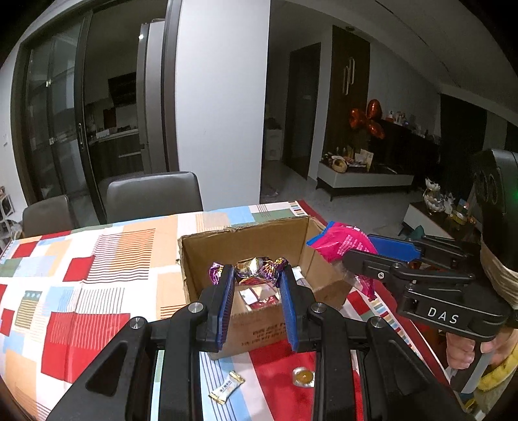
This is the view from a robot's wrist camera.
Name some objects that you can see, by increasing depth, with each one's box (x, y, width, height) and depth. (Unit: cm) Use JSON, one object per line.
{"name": "cardboard box", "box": [179, 216, 172, 142], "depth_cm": 35.9}
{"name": "black chair", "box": [106, 172, 97, 50], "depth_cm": 63.9}
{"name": "red balloon", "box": [367, 120, 18, 19], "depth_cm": 198.8}
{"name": "red balloon", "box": [366, 99, 16, 20], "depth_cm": 204.9}
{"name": "red balloon", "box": [349, 108, 18, 21], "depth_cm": 206.2}

